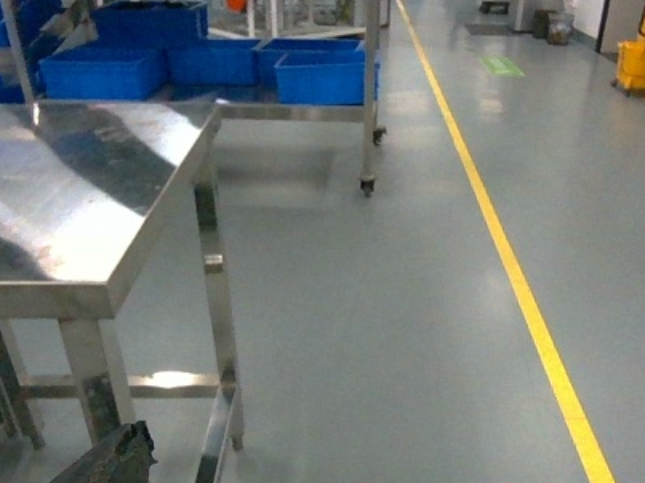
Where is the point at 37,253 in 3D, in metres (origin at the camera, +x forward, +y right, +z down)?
(0.630, -0.274, 0.013)

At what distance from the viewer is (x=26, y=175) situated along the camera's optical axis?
0.838 m

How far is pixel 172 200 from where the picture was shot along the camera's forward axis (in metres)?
0.793

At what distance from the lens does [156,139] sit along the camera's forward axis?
96.2 cm

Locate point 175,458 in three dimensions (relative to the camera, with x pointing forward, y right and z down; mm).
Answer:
(1439, -334, 494)

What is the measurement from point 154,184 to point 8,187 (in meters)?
0.173

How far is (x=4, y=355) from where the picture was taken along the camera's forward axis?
1343 millimetres

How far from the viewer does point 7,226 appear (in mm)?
694

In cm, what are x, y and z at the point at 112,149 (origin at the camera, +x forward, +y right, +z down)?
(92.4, -29.2, -12.7)

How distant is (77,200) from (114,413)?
260 millimetres

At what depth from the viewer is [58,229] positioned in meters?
0.683

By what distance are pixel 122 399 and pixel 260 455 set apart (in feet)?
2.835

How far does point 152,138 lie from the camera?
971mm

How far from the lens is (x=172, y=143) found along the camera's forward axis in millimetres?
954

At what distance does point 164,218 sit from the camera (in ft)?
2.458
